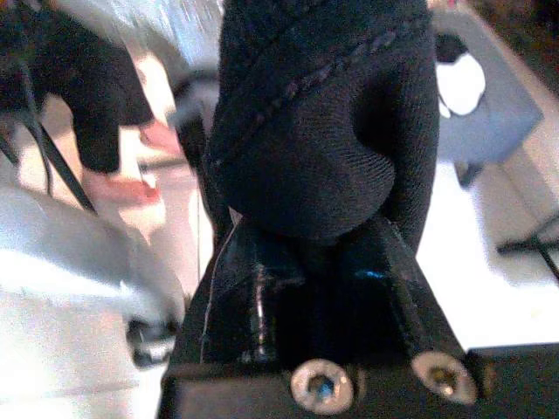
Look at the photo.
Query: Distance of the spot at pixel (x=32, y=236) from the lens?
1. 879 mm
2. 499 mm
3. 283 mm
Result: 3.
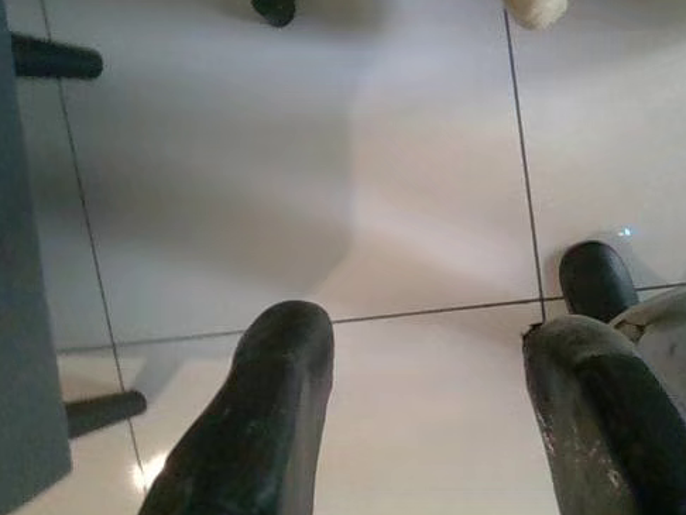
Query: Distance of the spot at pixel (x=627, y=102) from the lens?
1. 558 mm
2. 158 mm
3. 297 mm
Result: 1.
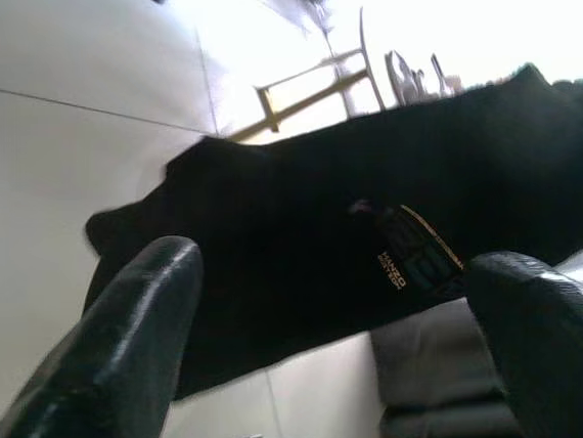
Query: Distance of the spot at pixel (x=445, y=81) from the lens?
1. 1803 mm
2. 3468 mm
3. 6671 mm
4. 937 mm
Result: 4.
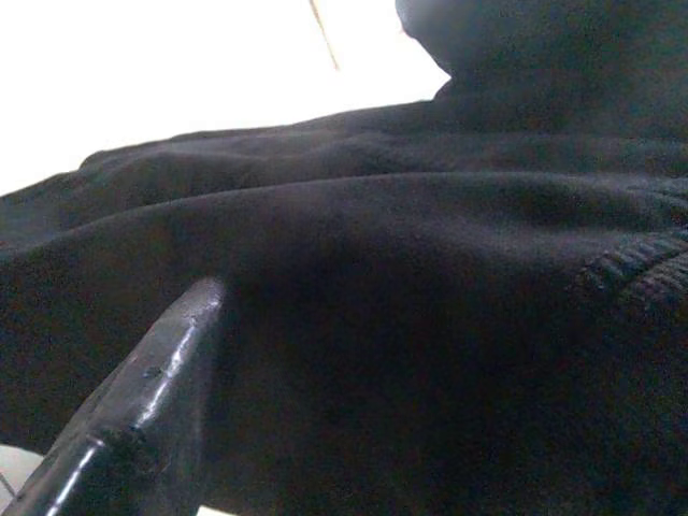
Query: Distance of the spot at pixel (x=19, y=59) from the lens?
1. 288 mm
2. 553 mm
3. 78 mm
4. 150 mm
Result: 2.
